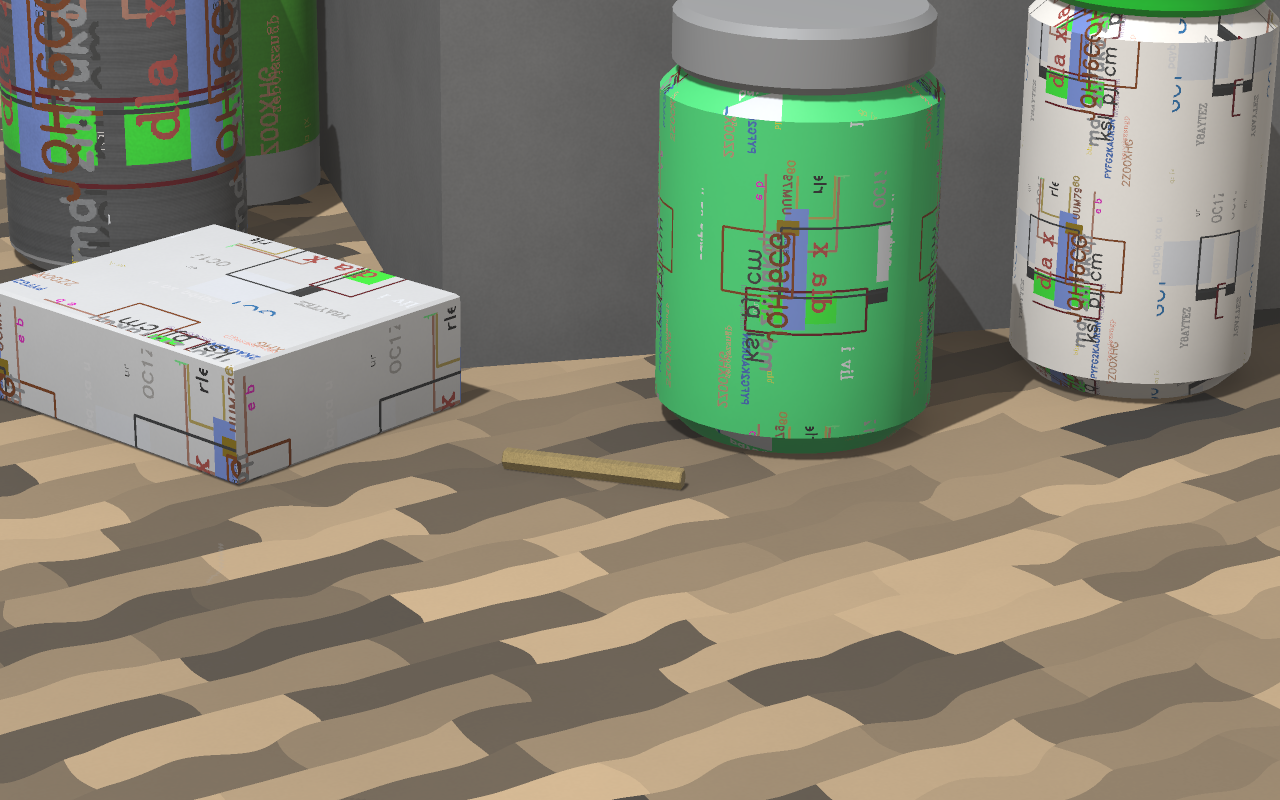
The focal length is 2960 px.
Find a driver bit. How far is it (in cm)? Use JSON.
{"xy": [593, 468], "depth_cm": 66.9}
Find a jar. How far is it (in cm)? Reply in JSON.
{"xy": [798, 220], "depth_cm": 66.3}
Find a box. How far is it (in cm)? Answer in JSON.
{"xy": [228, 350], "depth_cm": 66.5}
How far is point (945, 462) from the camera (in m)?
0.684
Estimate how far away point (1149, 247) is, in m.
0.707
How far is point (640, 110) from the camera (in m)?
0.731
